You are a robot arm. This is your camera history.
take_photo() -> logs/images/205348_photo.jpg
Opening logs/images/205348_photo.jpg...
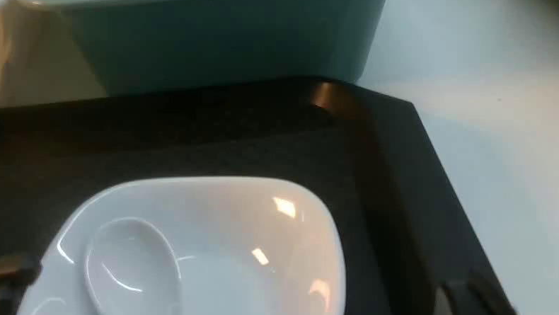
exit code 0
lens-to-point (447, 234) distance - 0.266 m
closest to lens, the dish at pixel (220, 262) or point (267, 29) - the dish at pixel (220, 262)
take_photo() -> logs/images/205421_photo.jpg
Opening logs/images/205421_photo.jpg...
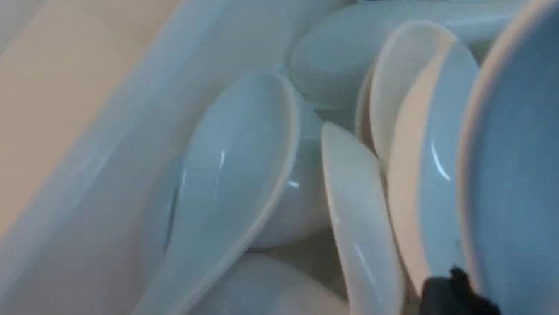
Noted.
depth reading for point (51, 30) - 0.345 m
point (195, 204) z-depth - 0.223 m
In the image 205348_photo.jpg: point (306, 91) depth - 0.394 m
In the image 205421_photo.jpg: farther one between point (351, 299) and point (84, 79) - point (84, 79)
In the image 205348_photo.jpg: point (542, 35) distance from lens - 0.458 m
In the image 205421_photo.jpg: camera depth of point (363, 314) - 0.203 m
